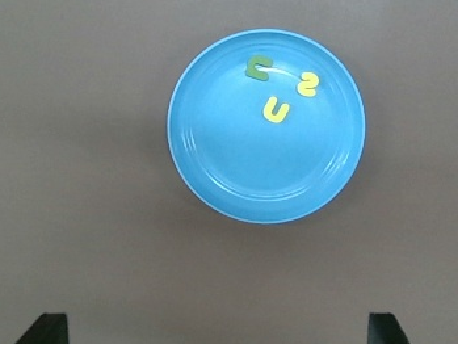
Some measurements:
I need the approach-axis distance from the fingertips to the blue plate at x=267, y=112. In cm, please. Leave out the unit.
36.5

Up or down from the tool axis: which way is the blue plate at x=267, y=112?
up

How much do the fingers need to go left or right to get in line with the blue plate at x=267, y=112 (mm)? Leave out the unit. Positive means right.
25

